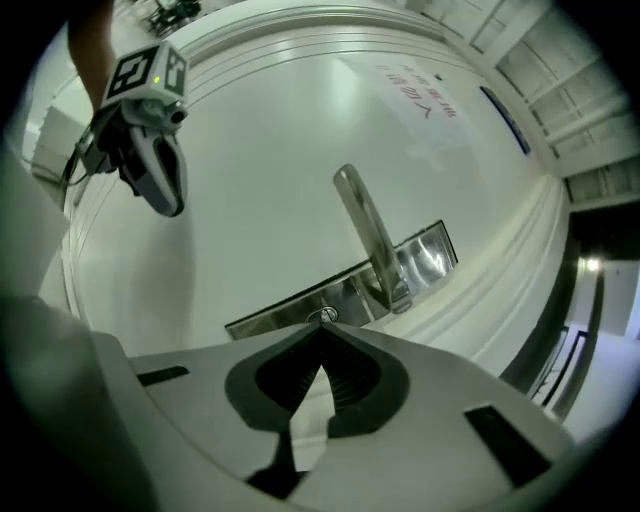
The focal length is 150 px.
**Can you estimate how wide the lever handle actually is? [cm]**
2.2 centimetres.

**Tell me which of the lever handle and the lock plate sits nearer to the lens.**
The lever handle.

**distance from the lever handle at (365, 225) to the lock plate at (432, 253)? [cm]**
12.7 centimetres.

